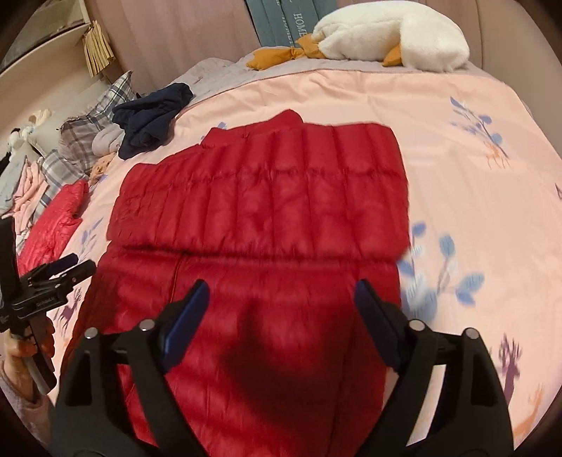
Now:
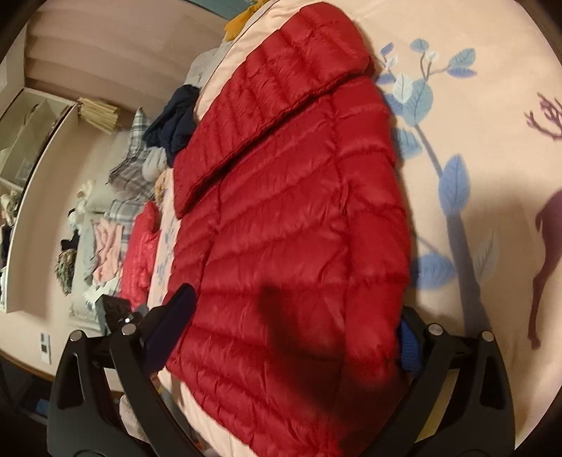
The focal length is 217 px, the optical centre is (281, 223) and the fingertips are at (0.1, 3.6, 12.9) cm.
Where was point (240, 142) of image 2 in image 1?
[233, 250]
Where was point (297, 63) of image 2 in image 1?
[339, 200]
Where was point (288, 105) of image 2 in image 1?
[312, 253]
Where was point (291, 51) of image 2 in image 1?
[338, 178]
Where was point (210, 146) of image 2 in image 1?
[189, 217]
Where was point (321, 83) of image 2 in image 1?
[360, 255]
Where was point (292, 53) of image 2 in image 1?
[339, 182]
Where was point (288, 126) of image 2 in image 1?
[297, 268]
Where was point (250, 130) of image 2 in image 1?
[252, 245]
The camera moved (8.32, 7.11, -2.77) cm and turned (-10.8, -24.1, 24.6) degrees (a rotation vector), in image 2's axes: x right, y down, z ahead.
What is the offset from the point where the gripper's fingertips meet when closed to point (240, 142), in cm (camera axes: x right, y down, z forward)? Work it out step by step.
Same point in image 1: (233, 250)
Lens distortion: small
Corrected for the turn = (233, 250) rotated by (10.8, 24.1, -24.6) degrees = (330, 207)
Shift in x = 330 - 240 = 90 px
Pixels from centre = 330 - 281 = 49 px
Depth = (focal length × move right - pixels from centre × move ahead) / shift = (217 × 8.32 - 49 × (-2.77)) / 90 = (1805.44 - (-135.73)) / 90 = 1941.17 / 90 = 21.6 cm
Right of the camera ≈ -4.3 cm
Down from the camera ≈ -8.6 cm
Offset = (right, down, depth) - fingertips = (-4.3, -8.6, 21.6) - (0.1, 3.6, 12.9) = (-4.4, -12.2, 8.7) cm
Would the fingertips close on that exact spot? no
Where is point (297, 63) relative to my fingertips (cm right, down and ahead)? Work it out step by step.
Same point in image 1: (339, 200)
Lens distortion: noticeable, but triangulation still works here
Corrected for the turn = (339, 200) rotated by (10.8, 24.1, -24.6) degrees = (429, 95)
Shift in x = 429 - 297 = 132 px
Pixels from centre = 429 - 281 = 148 px
Depth = (focal length × move right - pixels from centre × move ahead) / shift = (217 × 8.32 - 148 × (-2.77)) / 132 = (1805.44 - (-409.96)) / 132 = 2215.4 / 132 = 16.8 cm
Right of the camera ≈ 1.6 cm
Down from the camera ≈ -15.6 cm
Offset = (right, down, depth) - fingertips = (1.6, -15.6, 16.8) - (0.1, 3.6, 12.9) = (1.5, -19.2, 3.9) cm
Would the fingertips close on that exact spot? no
